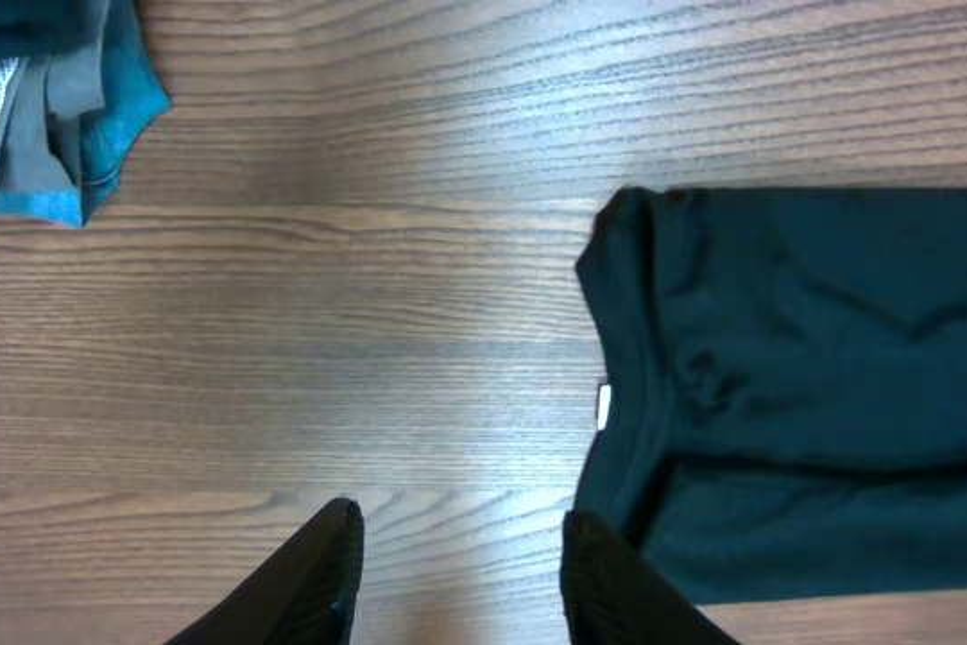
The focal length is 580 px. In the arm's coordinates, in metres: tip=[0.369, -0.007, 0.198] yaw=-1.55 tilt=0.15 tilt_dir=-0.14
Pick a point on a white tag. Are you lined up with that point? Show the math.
White tag: at (604, 387)
Where the gripper would land: (454, 267)
Error right in the picture ≈ 0.082 m
Error up in the picture ≈ -0.067 m
Picture right, in the arm's axes = (cos(yaw), sin(yaw)) = (cos(-1.55), sin(-1.55)) = (0.021, -1.000)
Picture up, in the arm's axes = (-sin(yaw), cos(yaw)) = (1.000, 0.021)
Move = error right × picture right + error up × picture up = 0.082 × (0.021, -1.000) + (-0.067) × (1.000, 0.021) = (-0.065, -0.083) m
Goal = tip + move = (0.369, -0.007) + (-0.065, -0.083) = (0.304, -0.090) m
Length of the move = √((-0.065)² + (-0.083)²) = 0.105 m
Lined up (within 0.02 m)? 0.105 ≥ 0.02, so no
